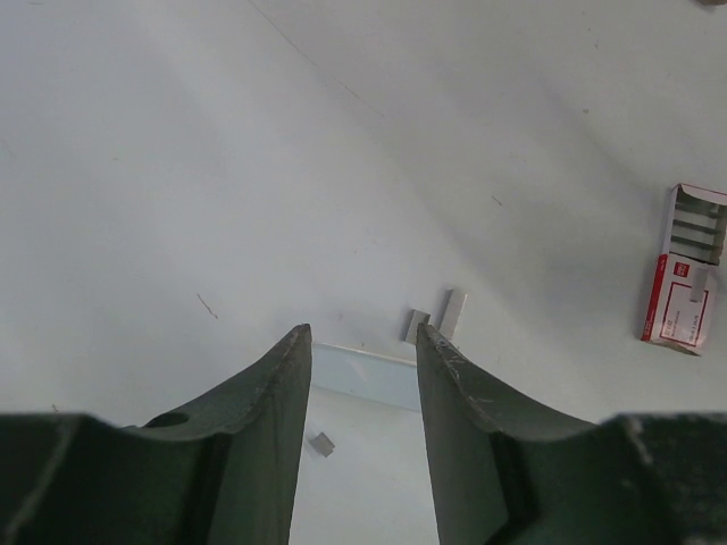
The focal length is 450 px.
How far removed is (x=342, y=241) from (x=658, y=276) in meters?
0.24

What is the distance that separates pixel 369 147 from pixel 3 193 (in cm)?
29.3

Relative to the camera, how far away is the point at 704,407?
325mm

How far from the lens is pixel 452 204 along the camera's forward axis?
0.34 metres

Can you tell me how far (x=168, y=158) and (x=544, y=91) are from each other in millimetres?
304

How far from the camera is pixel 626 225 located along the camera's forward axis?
1.111 ft

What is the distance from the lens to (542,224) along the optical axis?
0.34m

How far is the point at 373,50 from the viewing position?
35.7 centimetres

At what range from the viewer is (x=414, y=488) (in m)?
0.32

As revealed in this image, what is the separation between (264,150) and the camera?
0.35m

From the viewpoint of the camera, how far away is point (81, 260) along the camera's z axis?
34.2 centimetres

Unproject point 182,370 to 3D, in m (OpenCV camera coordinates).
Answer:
(-0.139, 0.071, 0.332)

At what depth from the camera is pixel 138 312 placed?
13.28 inches

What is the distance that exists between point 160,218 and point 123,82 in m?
0.12

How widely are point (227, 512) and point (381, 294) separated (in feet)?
0.91

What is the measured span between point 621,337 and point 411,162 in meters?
0.21

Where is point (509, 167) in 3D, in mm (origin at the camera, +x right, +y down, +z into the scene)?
(111, -85, 345)

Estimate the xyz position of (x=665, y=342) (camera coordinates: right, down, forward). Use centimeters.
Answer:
(22.2, 4.9, 32.8)
